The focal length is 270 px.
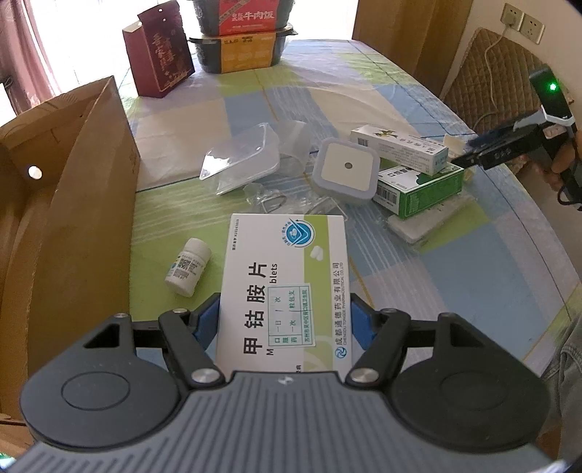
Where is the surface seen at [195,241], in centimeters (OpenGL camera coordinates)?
(-7.8, -0.8, -22.8)

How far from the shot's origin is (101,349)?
0.062 meters

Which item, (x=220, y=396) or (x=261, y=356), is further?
(x=261, y=356)

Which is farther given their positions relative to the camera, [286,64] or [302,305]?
[286,64]

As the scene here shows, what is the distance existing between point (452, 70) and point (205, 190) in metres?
1.062

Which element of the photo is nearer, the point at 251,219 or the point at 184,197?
the point at 251,219

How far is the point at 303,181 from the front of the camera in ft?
0.995

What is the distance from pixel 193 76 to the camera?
0.445 meters

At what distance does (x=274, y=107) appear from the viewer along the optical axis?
1.269ft

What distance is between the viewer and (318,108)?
0.393m

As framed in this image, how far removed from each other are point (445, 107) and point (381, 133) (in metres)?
0.286

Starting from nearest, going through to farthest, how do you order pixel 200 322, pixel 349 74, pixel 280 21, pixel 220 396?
pixel 220 396, pixel 200 322, pixel 280 21, pixel 349 74

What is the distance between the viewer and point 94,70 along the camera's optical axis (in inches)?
46.53

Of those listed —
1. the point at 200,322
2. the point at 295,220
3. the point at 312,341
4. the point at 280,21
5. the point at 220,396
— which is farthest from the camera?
the point at 280,21

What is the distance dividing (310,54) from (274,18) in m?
0.185

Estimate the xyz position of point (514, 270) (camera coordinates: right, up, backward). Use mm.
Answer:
(289, -48, -249)

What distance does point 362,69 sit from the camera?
0.501 m

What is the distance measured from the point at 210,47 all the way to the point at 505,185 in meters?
0.560

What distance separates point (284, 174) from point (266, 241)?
16.6 cm

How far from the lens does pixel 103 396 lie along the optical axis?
4.5 cm

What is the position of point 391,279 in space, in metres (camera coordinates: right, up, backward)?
(0.101, -0.045, -0.241)

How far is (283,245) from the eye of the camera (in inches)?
6.05

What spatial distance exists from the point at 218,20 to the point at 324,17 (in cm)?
57.0
